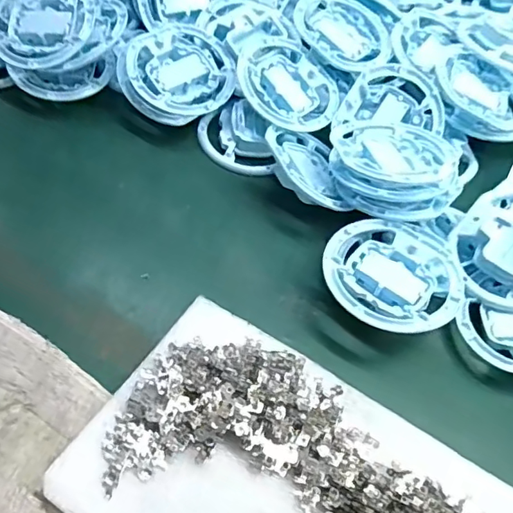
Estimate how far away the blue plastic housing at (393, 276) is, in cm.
39.2
